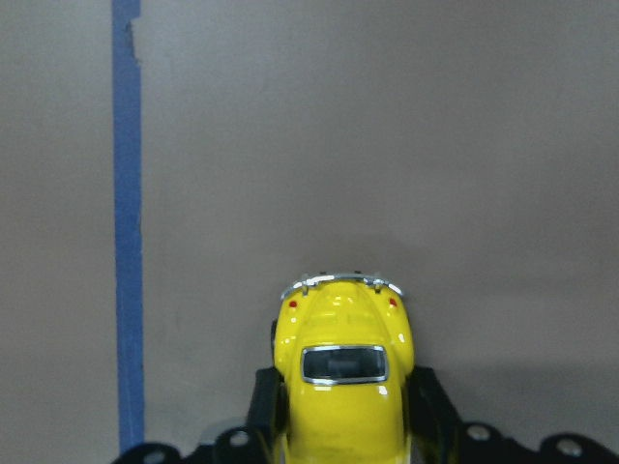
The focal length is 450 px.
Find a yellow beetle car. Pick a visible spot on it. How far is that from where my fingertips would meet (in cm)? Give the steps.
Where the fingertips would meet: at (345, 397), depth ≈ 16.0 cm
Yellow beetle car: at (342, 338), depth ≈ 13.5 cm
Ahead = object depth - fingertip depth = 13.5 - 16.0 = -2.5 cm
Right of the fingertips ≈ -0.2 cm
Down from the fingertips ≈ -2.7 cm
Straight-line distance = sqrt(ahead^2 + right^2 + down^2) = sqrt((-2.5)^2 + (-0.2)^2 + (-2.7)^2) = 3.7 cm
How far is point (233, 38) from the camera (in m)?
0.15
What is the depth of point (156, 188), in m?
0.16
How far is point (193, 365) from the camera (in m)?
0.17
